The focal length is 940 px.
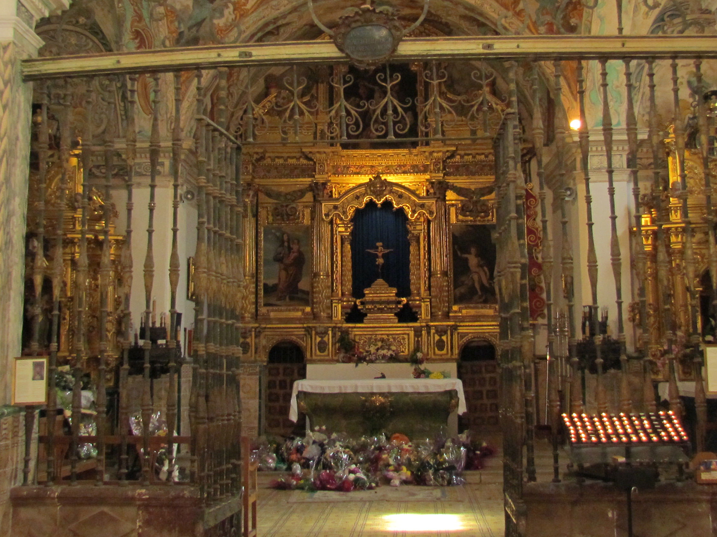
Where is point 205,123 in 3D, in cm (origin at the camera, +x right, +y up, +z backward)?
(-106, 101, -646)

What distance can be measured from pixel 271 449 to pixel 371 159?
5.72 meters

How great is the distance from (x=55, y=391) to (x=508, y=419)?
3353 millimetres

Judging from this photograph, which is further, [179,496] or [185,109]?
[185,109]

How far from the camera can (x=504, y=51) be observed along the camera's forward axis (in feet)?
20.8

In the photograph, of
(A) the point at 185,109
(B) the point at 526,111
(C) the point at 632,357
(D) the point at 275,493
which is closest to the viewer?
(C) the point at 632,357

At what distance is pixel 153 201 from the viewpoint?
7.50m

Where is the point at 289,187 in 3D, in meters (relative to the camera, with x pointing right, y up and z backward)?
(-1.23, 1.46, -16.69)

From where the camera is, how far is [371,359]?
14990 millimetres

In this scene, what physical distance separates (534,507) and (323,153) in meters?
10.9

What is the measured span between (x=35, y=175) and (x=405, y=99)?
6.33m

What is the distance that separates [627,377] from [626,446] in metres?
4.12

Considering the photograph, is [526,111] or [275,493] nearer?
[275,493]

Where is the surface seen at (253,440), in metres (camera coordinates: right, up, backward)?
(-1.27, -2.07, -11.52)

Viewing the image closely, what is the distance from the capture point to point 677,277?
1185cm

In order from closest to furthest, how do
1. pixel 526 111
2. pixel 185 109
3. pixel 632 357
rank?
pixel 632 357 < pixel 185 109 < pixel 526 111

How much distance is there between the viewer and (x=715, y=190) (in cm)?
1252

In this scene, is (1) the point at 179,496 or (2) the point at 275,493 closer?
(1) the point at 179,496

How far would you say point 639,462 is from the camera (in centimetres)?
594

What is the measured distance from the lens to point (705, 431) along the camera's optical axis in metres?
7.16

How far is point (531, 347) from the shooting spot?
7001 millimetres

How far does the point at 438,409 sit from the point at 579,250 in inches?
114

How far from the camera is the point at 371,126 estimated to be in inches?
268
